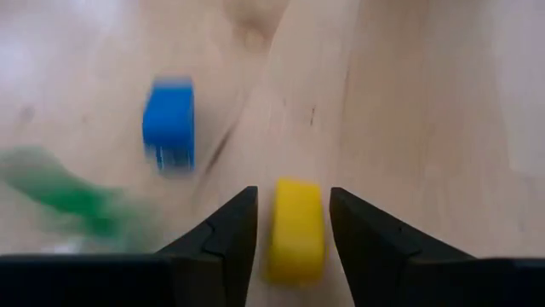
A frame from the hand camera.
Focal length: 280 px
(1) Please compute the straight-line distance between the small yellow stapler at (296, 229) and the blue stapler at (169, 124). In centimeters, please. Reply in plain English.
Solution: The Euclidean distance from the small yellow stapler at (296, 229) to the blue stapler at (169, 124) measures 6.4 centimeters.
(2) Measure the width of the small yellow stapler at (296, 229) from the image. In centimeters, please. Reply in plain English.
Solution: Side to side, the width of the small yellow stapler at (296, 229) is about 1.9 centimeters.
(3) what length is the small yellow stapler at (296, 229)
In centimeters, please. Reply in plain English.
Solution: At its longest, the small yellow stapler at (296, 229) measures roughly 4.0 centimeters.
